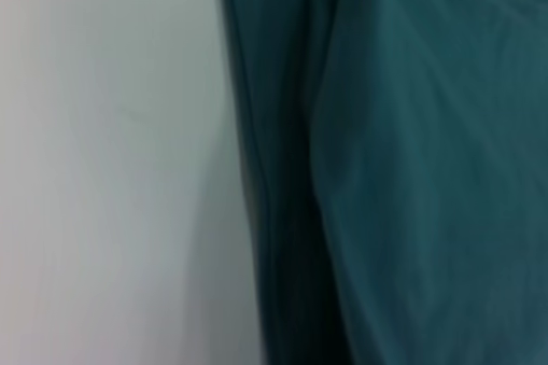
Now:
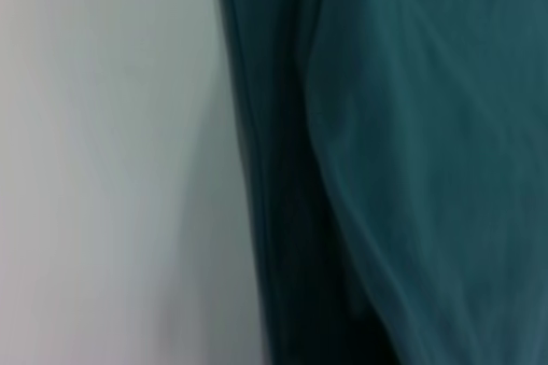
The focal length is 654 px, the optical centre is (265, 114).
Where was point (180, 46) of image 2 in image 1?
[183, 87]
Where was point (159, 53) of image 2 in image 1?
[162, 94]
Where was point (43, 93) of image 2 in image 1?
[40, 135]
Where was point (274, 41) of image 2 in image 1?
[280, 82]
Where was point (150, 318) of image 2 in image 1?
out of view
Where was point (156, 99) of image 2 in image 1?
[157, 142]
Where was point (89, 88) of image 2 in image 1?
[88, 130]
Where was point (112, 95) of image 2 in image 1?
[112, 137]
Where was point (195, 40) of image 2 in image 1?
[199, 80]
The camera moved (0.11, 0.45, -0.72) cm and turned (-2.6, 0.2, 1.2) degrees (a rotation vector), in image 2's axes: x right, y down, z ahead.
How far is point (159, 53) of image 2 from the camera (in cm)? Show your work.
Match in image 1: (162, 94)
Lens distortion: small
Corrected for the turn = (162, 94) rotated by (2.6, -0.2, -1.2) degrees = (159, 66)
Parallax in y = 66 − 53 = 13 px
Pixels from centre = 66 − 114 = -48 px
Depth = (focal length × move down − pixels from centre × move ahead) ÷ parallax = (654 × 0.45 − (-48) × (-0.72)) ÷ 13 = (294.3 − 34.56) ÷ 13 = 259.74 ÷ 13 = 20.0 cm
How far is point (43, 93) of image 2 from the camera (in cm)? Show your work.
Match in image 1: (40, 135)
Lens distortion: small
Corrected for the turn = (40, 135) rotated by (2.6, -0.2, -1.2) degrees = (38, 110)
Parallax in y = 110 − 93 = 17 px
Pixels from centre = 110 − 114 = -4 px
Depth = (focal length × move down − pixels from centre × move ahead) ÷ parallax = (654 × 0.45 − (-4) × (-0.72)) ÷ 17 = (294.3 − 2.88) ÷ 17 = 291.42 ÷ 17 = 17.1 cm
